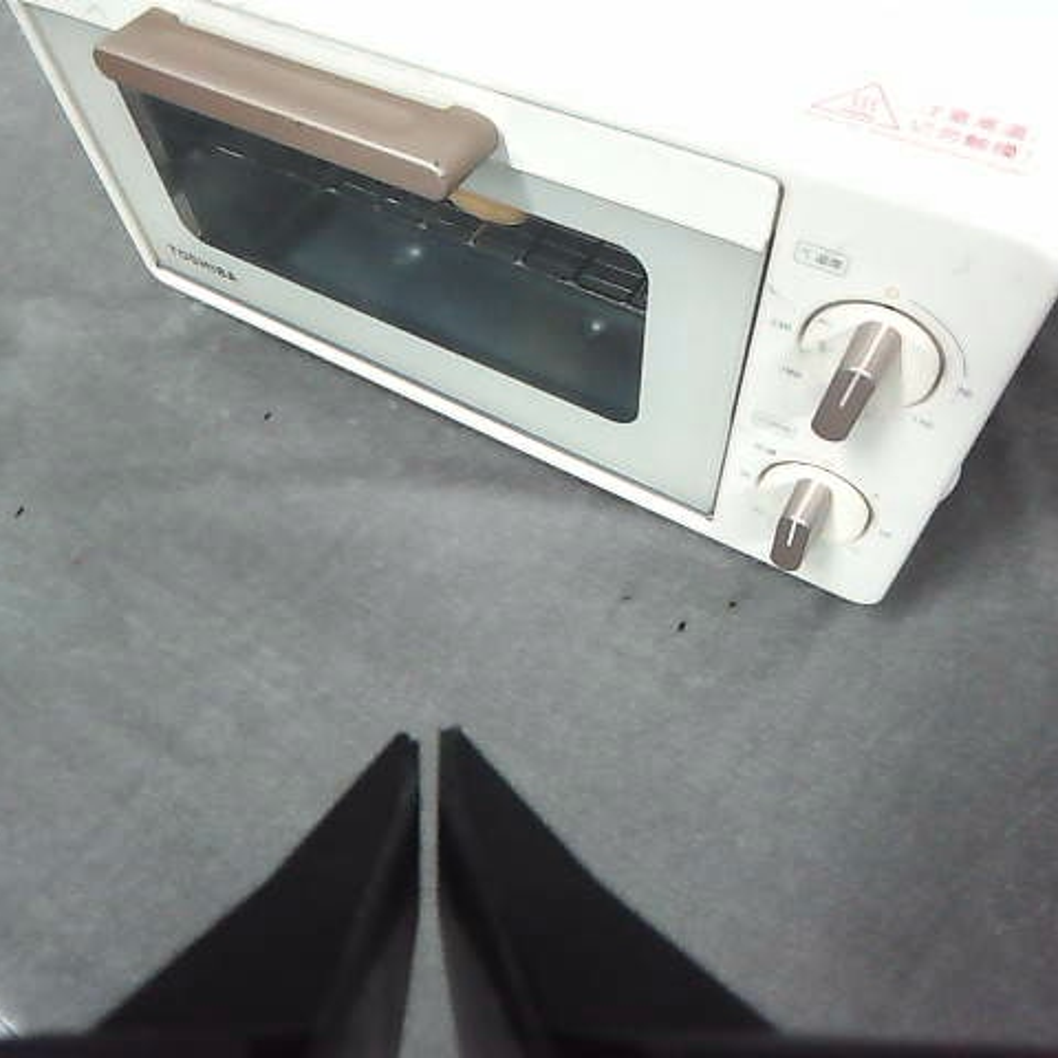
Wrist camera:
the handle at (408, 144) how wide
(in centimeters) 2.5 centimeters
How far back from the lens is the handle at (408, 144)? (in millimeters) 274 millimeters
